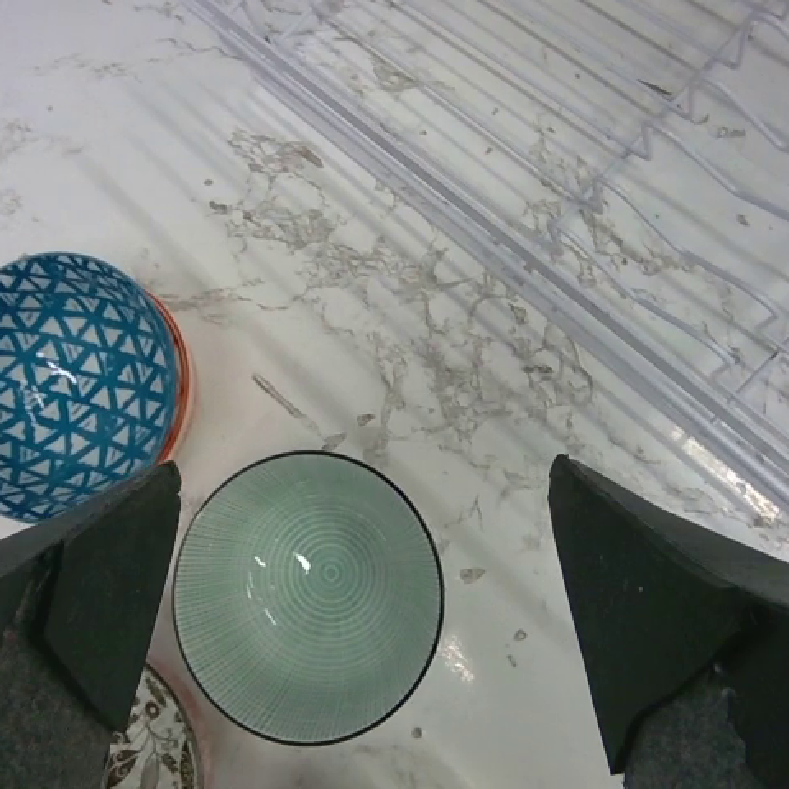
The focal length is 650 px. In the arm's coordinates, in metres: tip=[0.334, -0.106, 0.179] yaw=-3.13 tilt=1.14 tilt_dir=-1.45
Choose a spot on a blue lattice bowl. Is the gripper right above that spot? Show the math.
Blue lattice bowl: pixel (53, 383)
Where the gripper would land: (452, 517)
Gap right in the picture ≈ -0.192 m
Gap up in the picture ≈ 0.067 m
Picture right, in the arm's axes = (cos(yaw), sin(yaw)) = (cos(-3.13), sin(-3.13)) = (-1.000, -0.012)
Picture up, in the arm's axes = (-sin(yaw), cos(yaw)) = (0.012, -1.000)
Move = gap right × picture right + gap up × picture up = -0.192 × (-1.000, -0.012) + 0.067 × (0.012, -1.000) = (0.193, -0.065) m
New position = tip + move = (0.334, -0.106) + (0.193, -0.065) = (0.527, -0.171) m
Distance to move = √(0.193² + (-0.065)²) = 0.204 m
Lined up (within 0.02 m)? 0.204 ≥ 0.02, so no
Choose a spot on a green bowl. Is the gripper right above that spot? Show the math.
Green bowl: pixel (308, 597)
Where the gripper would land: (452, 517)
Gap right in the picture ≈ -0.066 m
Gap up in the picture ≈ -0.036 m
Picture right, in the arm's axes = (cos(yaw), sin(yaw)) = (cos(-3.13), sin(-3.13)) = (-1.000, -0.012)
Picture up, in the arm's axes = (-sin(yaw), cos(yaw)) = (0.012, -1.000)
Move = gap right × picture right + gap up × picture up = -0.066 × (-1.000, -0.012) + (-0.036) × (0.012, -1.000) = (0.066, 0.037) m
New position = tip + move = (0.334, -0.106) + (0.066, 0.037) = (0.400, -0.069) m
Distance to move = √(0.066² + 0.037²) = 0.076 m
Lined up (within 0.02 m)? 0.076 ≥ 0.02, so no
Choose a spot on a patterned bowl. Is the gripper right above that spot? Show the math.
Patterned bowl: pixel (155, 748)
Where the gripper would land: (452, 517)
Gap right in the picture ≈ -0.144 m
Gap up in the picture ≈ -0.106 m
Picture right, in the arm's axes = (cos(yaw), sin(yaw)) = (cos(-3.13), sin(-3.13)) = (-1.000, -0.012)
Picture up, in the arm's axes = (-sin(yaw), cos(yaw)) = (0.012, -1.000)
Move = gap right × picture right + gap up × picture up = -0.144 × (-1.000, -0.012) + (-0.106) × (0.012, -1.000) = (0.143, 0.108) m
New position = tip + move = (0.334, -0.106) + (0.143, 0.108) = (0.477, 0.002) m
Distance to move = √(0.143² + 0.108²) = 0.179 m
Lined up (within 0.02 m)? 0.179 ≥ 0.02, so no
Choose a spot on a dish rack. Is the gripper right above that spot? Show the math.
Dish rack: pixel (623, 198)
Where the gripper would land: (452, 517)
Gap right in the picture ≈ 0.092 m
Gap up in the picture ≈ 0.154 m
Picture right, in the arm's axes = (cos(yaw), sin(yaw)) = (cos(-3.13), sin(-3.13)) = (-1.000, -0.012)
Picture up, in the arm's axes = (-sin(yaw), cos(yaw)) = (0.012, -1.000)
Move = gap right × picture right + gap up × picture up = 0.092 × (-1.000, -0.012) + 0.154 × (0.012, -1.000) = (-0.090, -0.155) m
New position = tip + move = (0.334, -0.106) + (-0.090, -0.155) = (0.244, -0.261) m
Distance to move = √((-0.090)² + (-0.155)²) = 0.179 m
Lined up (within 0.02 m)? 0.179 ≥ 0.02, so no
